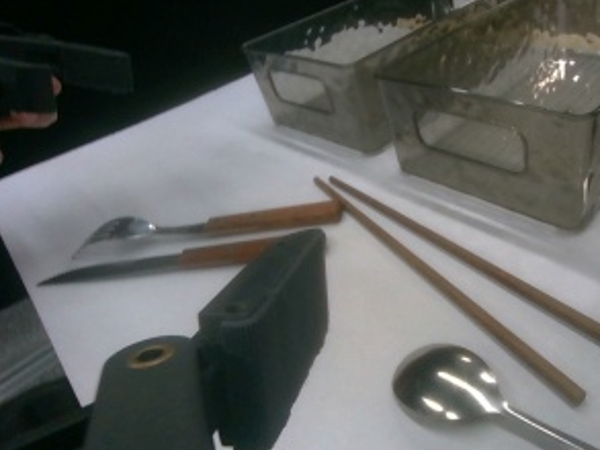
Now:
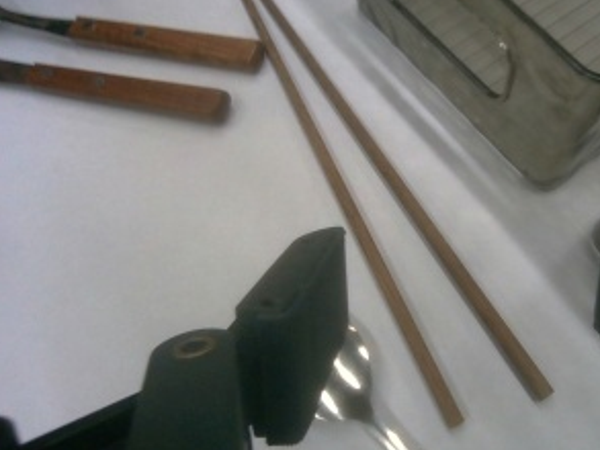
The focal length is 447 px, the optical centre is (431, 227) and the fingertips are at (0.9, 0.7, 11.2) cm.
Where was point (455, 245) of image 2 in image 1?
[525, 280]
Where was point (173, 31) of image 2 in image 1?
[277, 209]
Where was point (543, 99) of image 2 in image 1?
[551, 158]
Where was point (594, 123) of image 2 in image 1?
[591, 161]
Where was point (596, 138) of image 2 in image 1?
[597, 179]
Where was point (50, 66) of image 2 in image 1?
[194, 249]
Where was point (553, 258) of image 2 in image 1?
out of view
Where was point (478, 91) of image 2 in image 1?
[504, 176]
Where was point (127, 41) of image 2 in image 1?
[246, 223]
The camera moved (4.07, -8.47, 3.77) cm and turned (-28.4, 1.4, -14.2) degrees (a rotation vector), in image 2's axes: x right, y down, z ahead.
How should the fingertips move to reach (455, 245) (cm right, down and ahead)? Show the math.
Match in image 1: (525, 280)
Lens distortion: small
Corrected for the turn = (525, 280) rotated by (28.4, -1.4, 14.2) degrees = (530, 75)
Shift in y = 75 - 245 = -170 px
Pixels from centre = 75 - 227 = -152 px
Depth = (focal length · move down - pixels from centre · move ahead) / shift = (447 · (-8.47) - (-152) · 3.77) / (-170) = (-3786.09 - (-573.04)) / (-170) = -3213.05 / (-170) = 18.9 cm
Right of the camera = (x - centre x) · depth / focal length = (455 - 431) · 18.9 / 447 = 1.0 cm
Down from the camera = (y - centre y) · depth / focal length = (245 - 227) · 18.9 / 447 = 0.8 cm
Offset = (right, down, depth) - fingertips = (1.0, 0.8, 18.9) - (0.9, 0.7, 11.2) = (0.1, 0.1, 7.7) cm
Between the fingers? no
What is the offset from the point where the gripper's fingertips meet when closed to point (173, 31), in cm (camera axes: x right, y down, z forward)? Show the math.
Match in image 1: (277, 209)
Lens distortion: small
Corrected for the turn = (277, 209) rotated by (28.4, -1.4, 14.2) degrees = (277, -88)
Shift in y = -88 - 31 = -119 px
Pixels from centre = -88 - 227 = -315 px
Depth = (focal length · move down - pixels from centre · move ahead) / shift = (447 · (-8.47) - (-315) · 3.77) / (-119) = (-3786.09 - (-1187.55)) / (-119) = -2598.54 / (-119) = 21.8 cm
Right of the camera ≈ -12.7 cm
Down from the camera ≈ -9.7 cm
Offset = (right, down, depth) - fingertips = (-12.7, -9.7, 21.8) - (0.9, 0.7, 11.2) = (-13.6, -10.4, 10.6) cm
Between the fingers? no
